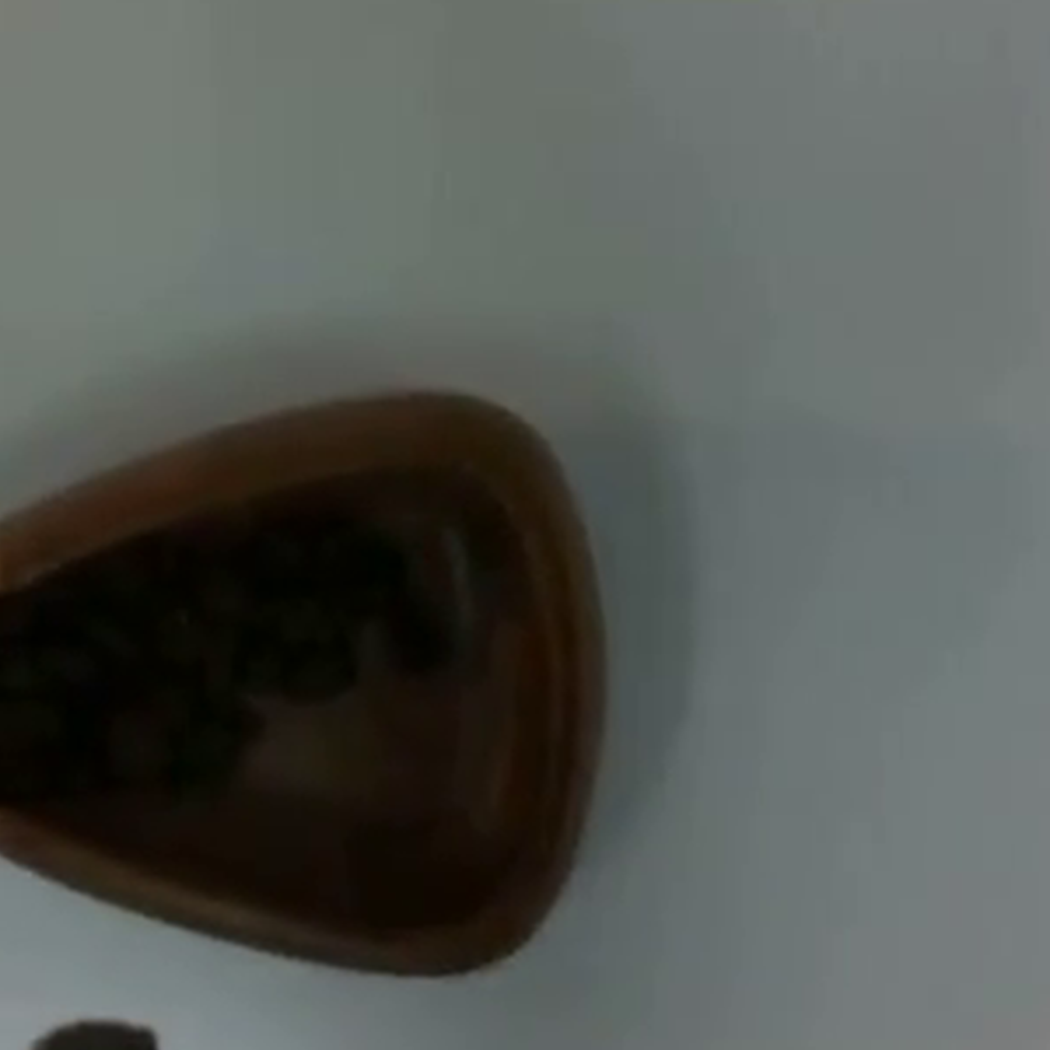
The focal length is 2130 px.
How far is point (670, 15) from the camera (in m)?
0.294
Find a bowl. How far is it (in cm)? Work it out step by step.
Location: (260, 691)
Edge pixels: (234, 428), (234, 939)
Span in pixels = 939 - 428 = 511 px
Actual span ~ 6.9 cm
Depth = focal length * actual span / span in pixels = 2130 * 6.9 / 511 = 28.8 cm
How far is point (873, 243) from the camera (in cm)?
29.7
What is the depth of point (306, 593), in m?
0.293
